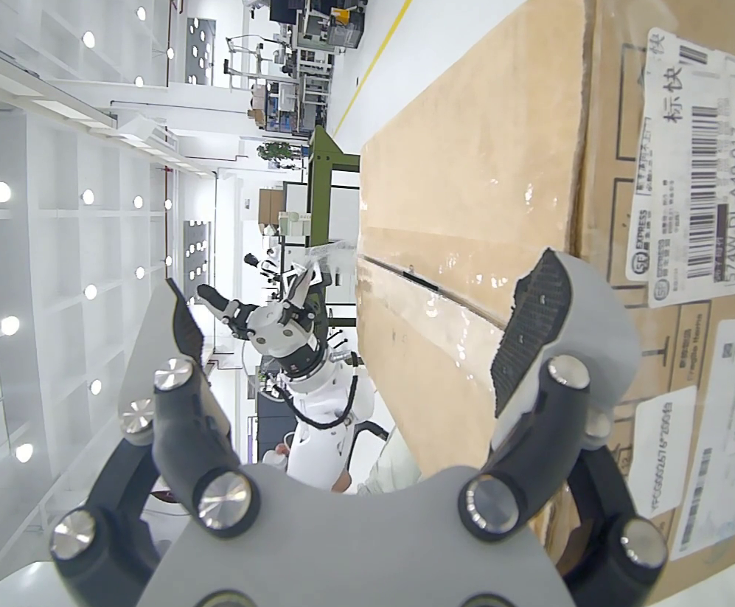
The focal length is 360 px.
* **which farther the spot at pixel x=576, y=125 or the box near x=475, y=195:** the box near x=475, y=195
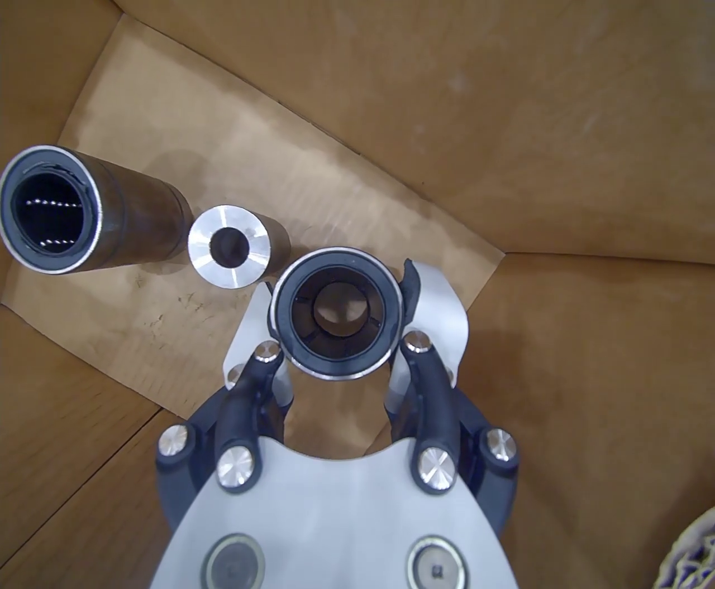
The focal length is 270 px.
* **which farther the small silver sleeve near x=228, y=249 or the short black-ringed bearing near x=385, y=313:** the small silver sleeve
